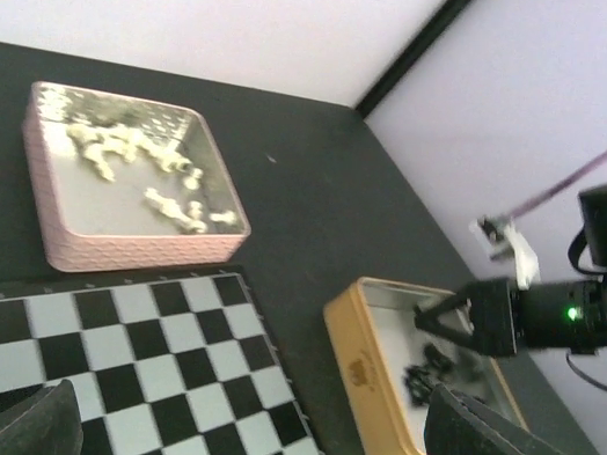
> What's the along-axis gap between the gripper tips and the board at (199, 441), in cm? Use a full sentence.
Ignoring sideways offset, the board at (199, 441) is ahead of the fingertips along the gripper's axis by 16.4 centimeters.
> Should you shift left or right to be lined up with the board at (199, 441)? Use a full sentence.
The lateral correction needed for the board at (199, 441) is to the left.
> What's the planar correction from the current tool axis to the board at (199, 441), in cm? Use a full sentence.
The in-plane displacement from the gripper axis to the board at (199, 441) amounts to 4.0 centimeters to the left and 19.0 centimeters down.
